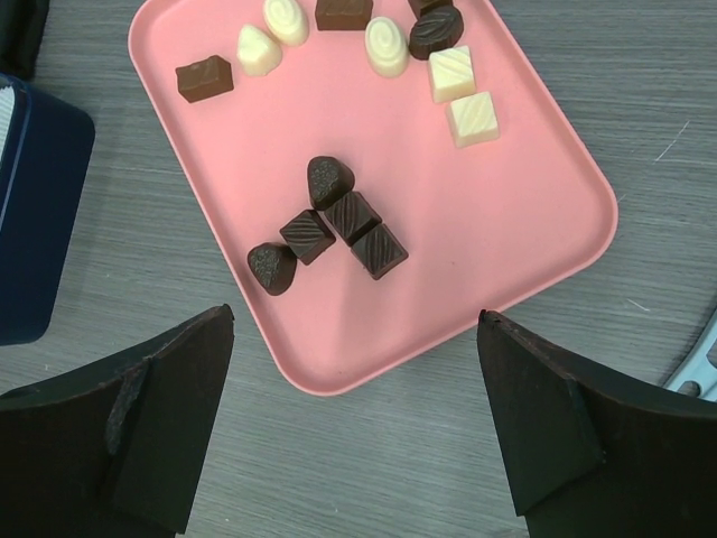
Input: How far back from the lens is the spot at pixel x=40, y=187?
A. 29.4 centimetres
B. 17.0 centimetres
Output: A
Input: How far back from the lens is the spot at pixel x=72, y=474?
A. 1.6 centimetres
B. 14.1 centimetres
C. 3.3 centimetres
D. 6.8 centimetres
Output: D
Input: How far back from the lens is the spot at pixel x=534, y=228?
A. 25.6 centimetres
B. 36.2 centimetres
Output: A
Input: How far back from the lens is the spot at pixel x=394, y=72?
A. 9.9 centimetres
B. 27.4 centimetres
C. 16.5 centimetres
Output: B
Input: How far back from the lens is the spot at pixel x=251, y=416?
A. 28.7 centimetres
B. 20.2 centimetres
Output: A
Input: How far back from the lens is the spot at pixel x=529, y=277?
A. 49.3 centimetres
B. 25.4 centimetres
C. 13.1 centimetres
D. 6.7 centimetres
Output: B
